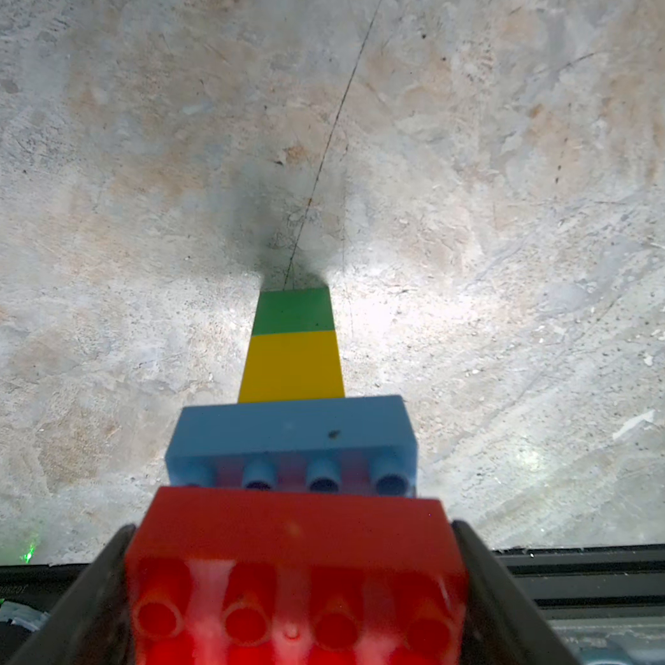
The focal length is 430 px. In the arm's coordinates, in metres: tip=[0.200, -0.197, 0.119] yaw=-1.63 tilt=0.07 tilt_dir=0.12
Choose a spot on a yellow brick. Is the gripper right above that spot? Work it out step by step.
Yellow brick: at (290, 361)
Spot straight below the gripper: (294, 539)
Offset right in the picture ~ -0.001 m
Offset up in the picture ~ 0.008 m
Picture right, in the arm's axes = (cos(yaw), sin(yaw)) = (cos(-1.63), sin(-1.63)) = (-0.059, -0.998)
Picture up, in the arm's axes = (-sin(yaw), cos(yaw)) = (0.998, -0.059)
Move = offset right * picture right + offset up * picture up = -0.001 * (-0.059, -0.998) + 0.008 * (0.998, -0.059) = (0.008, 0.001) m
Goal = tip + move = (0.200, -0.197) + (0.008, 0.001) = (0.208, -0.196) m
Length of the move = sqrt(0.008**2 + 0.001**2) = 0.008 m
Lined up (within 0.02 m)? 0.008 < 0.02, so yes
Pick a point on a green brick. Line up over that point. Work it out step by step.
Green brick: at (290, 311)
Spot straight below the gripper: (294, 539)
Offset right in the picture ~ -0.003 m
Offset up in the picture ~ 0.010 m
Picture right, in the arm's axes = (cos(yaw), sin(yaw)) = (cos(-1.63), sin(-1.63)) = (-0.059, -0.998)
Picture up, in the arm's axes = (-sin(yaw), cos(yaw)) = (0.998, -0.059)
Move = offset right * picture right + offset up * picture up = -0.003 * (-0.059, -0.998) + 0.010 * (0.998, -0.059) = (0.010, 0.002) m
Goal = tip + move = (0.200, -0.197) + (0.010, 0.002) = (0.210, -0.195) m
Length of the move = sqrt(0.010**2 + 0.002**2) = 0.010 m
Lined up to begin with (within 0.02 m)? 0.010 < 0.02, so yes
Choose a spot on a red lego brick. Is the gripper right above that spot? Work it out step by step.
Red lego brick: at (290, 581)
Spot straight below the gripper: (294, 539)
Offset right in the picture ~ 0.000 m
Offset up in the picture ~ 0.010 m (measured parallel to the ground, though from here the point appears below the landing spot)
Picture right, in the arm's axes = (cos(yaw), sin(yaw)) = (cos(-1.63), sin(-1.63)) = (-0.059, -0.998)
Picture up, in the arm's axes = (-sin(yaw), cos(yaw)) = (0.998, -0.059)
Move = offset right * picture right + offset up * picture up = 0.000 * (-0.059, -0.998) + 0.010 * (0.998, -0.059) = (0.010, -0.001) m
Goal = tip + move = (0.200, -0.197) + (0.010, -0.001) = (0.210, -0.198) m
Length of the move = sqrt(0.010**2 + (-0.001)**2) = 0.010 m
Lined up (within 0.02 m)? 0.010 < 0.02, so yes
